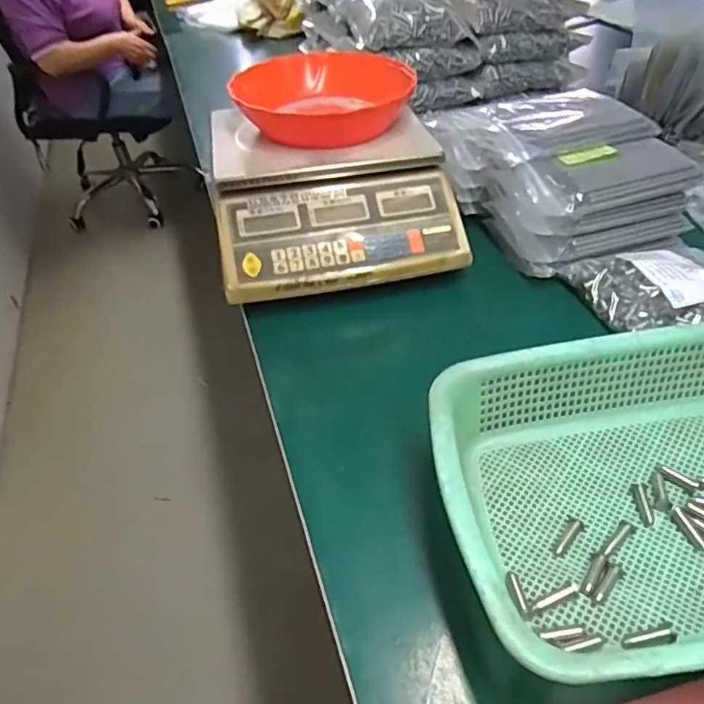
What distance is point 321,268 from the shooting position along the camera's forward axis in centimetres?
57.3

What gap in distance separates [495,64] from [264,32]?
71.2cm

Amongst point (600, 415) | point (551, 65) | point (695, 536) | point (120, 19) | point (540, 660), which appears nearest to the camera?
point (540, 660)

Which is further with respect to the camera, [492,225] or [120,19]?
[120,19]

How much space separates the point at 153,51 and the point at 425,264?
1.747 m

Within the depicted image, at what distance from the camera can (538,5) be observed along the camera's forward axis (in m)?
0.847

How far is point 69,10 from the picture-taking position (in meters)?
1.672

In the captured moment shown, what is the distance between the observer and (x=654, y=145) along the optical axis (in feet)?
2.001

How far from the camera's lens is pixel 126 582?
68.18 inches

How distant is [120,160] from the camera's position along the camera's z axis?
233.9 cm

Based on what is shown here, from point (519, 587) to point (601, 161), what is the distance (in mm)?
444

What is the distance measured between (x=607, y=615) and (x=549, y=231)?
1.211 ft

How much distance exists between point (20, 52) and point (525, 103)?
1731 millimetres

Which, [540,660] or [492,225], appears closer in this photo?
[540,660]

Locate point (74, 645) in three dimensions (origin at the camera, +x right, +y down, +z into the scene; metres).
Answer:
(-0.765, 0.816, 1.595)

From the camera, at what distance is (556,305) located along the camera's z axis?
0.589m

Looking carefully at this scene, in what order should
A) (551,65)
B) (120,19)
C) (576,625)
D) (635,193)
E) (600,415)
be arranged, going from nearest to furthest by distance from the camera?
(576,625), (600,415), (635,193), (551,65), (120,19)

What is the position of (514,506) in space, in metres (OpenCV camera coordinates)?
(0.119, 0.112, 0.400)

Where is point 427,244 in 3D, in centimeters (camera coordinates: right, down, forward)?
(8.0, -11.3, 58.9)

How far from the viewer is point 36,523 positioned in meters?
1.625

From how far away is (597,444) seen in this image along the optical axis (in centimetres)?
42.9

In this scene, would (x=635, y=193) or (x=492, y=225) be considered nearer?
(x=635, y=193)

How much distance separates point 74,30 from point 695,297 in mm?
1872
